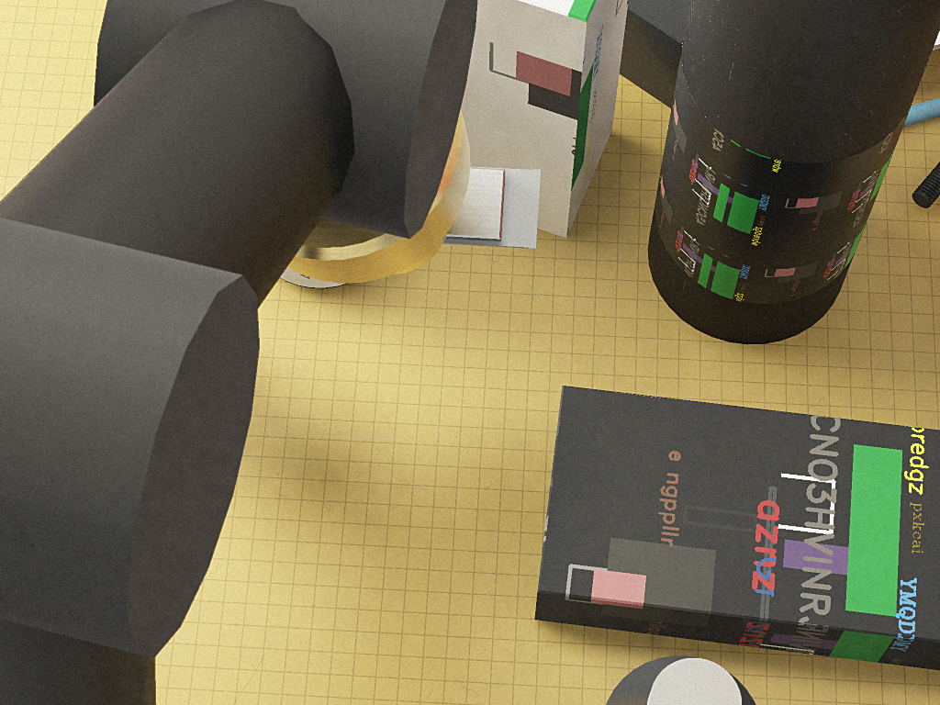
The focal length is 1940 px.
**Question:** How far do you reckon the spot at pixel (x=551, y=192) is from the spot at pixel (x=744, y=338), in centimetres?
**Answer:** 10.5cm

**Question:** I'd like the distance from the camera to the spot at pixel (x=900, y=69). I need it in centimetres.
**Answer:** 66.2cm

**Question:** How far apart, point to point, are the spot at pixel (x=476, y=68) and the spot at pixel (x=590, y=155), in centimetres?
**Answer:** 9.7cm

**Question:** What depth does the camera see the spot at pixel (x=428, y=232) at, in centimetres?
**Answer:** 56.1cm

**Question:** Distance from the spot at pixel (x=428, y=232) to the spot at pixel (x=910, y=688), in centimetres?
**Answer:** 33.6cm

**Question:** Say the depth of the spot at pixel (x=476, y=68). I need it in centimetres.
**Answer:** 77.1cm

